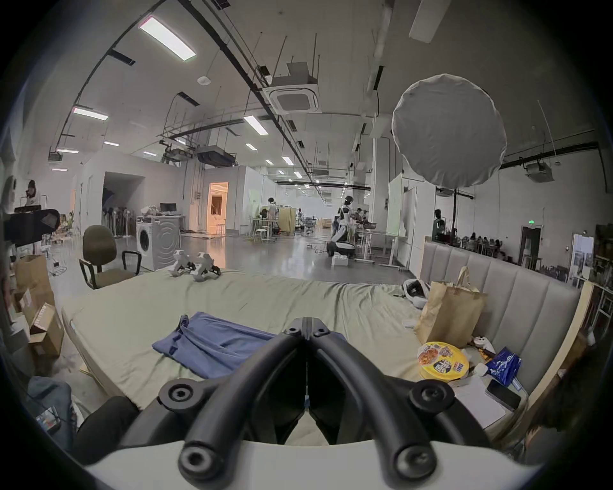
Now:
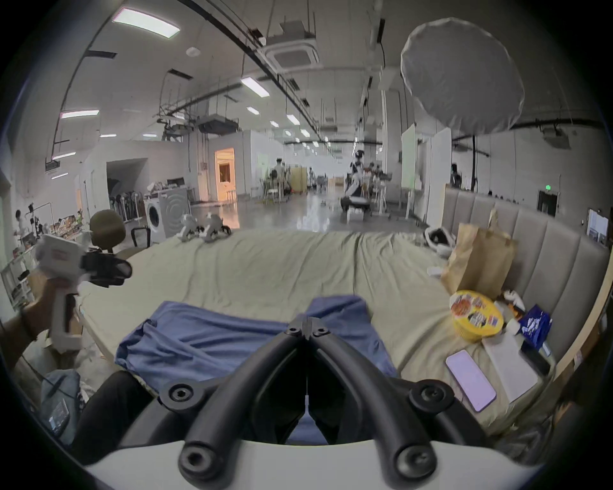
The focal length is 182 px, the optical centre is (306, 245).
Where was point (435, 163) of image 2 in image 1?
[419, 210]
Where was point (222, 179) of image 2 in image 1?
[213, 211]
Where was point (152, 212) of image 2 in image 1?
[143, 236]
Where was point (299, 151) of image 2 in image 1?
[291, 191]
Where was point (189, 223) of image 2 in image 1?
[181, 258]
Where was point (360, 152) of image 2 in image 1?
[349, 198]
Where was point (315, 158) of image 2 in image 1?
[305, 199]
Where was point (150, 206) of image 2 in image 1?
[142, 229]
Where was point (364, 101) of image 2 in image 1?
[356, 146]
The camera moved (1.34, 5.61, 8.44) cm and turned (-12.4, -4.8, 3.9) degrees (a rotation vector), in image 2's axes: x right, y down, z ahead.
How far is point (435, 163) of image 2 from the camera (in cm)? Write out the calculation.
In image 1: (419, 210)
Lens distortion: too large to triangulate
Depth ≈ 247.4 cm
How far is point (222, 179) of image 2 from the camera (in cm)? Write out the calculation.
In image 1: (213, 211)
Lens distortion: too large to triangulate
Depth ≈ 709.8 cm
